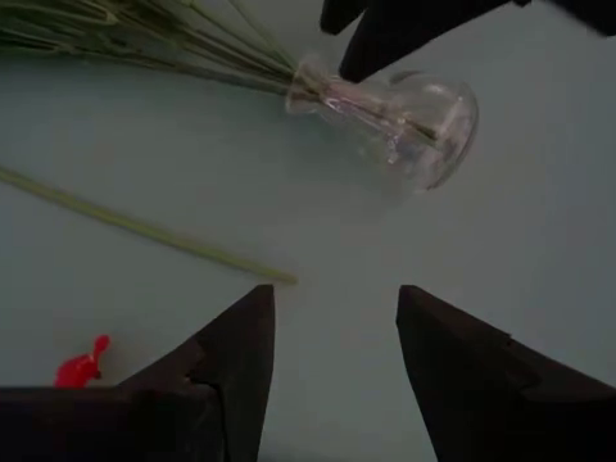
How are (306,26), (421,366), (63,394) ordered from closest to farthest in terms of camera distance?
(63,394), (421,366), (306,26)

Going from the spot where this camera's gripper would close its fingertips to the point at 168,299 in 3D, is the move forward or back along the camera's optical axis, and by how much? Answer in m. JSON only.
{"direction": "forward", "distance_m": 0.125}

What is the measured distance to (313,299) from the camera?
255 mm

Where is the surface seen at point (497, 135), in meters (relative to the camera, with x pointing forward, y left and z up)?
(0.301, -0.136, 0.069)

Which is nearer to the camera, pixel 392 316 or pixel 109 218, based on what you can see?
pixel 109 218

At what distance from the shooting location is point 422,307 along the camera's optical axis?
0.298 feet

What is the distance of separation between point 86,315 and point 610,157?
38.4 cm

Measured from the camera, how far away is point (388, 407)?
10.17 inches

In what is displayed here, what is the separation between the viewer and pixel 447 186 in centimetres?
28.6

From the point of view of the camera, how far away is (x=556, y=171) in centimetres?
31.0

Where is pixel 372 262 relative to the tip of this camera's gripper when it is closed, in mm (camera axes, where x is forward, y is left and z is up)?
(158, -33, 0)

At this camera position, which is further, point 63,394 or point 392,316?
point 392,316

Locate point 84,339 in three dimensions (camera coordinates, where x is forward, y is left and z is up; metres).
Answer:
(0.222, 0.121, -0.059)

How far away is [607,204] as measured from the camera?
1.044 ft

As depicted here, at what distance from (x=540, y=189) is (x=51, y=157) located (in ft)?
1.06

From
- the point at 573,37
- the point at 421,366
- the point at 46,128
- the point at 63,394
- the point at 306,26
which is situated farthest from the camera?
the point at 573,37

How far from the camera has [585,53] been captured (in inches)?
13.01

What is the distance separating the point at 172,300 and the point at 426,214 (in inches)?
6.72

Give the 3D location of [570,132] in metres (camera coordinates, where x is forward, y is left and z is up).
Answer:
(0.317, -0.200, 0.075)

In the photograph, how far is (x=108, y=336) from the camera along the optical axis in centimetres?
22.1

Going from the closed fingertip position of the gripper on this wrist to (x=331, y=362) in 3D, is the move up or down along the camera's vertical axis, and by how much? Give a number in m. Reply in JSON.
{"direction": "down", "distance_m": 0.060}

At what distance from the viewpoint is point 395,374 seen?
26.2 centimetres

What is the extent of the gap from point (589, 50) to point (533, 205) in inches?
5.62

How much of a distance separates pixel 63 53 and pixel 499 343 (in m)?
0.27

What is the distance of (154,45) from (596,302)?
0.35m

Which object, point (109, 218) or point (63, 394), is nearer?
point (63, 394)

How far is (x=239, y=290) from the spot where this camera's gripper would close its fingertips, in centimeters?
14.5
